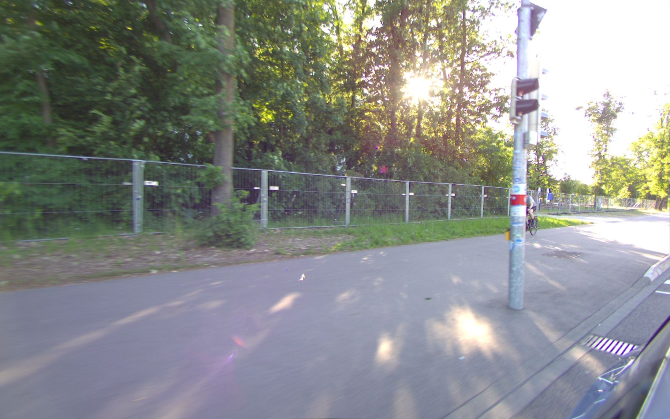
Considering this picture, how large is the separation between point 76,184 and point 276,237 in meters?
5.35

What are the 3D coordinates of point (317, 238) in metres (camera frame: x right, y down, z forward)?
(-0.38, 0.90, 9.70)

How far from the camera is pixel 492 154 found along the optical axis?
21749mm

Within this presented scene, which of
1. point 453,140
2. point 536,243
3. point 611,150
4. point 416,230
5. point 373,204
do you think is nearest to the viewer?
point 536,243

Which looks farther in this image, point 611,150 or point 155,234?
point 611,150

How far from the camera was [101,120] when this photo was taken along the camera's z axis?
9028 mm

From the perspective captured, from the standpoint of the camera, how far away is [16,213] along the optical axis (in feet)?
25.1

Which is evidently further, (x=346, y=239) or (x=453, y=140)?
(x=453, y=140)

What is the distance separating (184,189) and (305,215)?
4806mm

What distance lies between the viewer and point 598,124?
185 ft

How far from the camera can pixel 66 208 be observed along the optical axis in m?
9.51

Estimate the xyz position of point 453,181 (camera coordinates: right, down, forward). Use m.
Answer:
(6.92, -1.29, 19.53)

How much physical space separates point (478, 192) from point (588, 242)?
12765mm

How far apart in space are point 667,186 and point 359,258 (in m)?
76.2

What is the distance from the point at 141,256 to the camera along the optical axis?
658cm

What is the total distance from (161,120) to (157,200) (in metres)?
2.44

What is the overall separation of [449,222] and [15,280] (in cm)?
1427

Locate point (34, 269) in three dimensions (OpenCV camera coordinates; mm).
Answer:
(-4786, 986, 5589)

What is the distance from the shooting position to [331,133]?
55.2 feet

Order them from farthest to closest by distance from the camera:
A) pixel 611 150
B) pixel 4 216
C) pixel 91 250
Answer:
pixel 611 150 > pixel 4 216 > pixel 91 250

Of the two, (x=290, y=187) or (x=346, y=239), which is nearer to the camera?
(x=346, y=239)

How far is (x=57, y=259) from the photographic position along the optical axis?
6.21m

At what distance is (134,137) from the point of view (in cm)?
1050
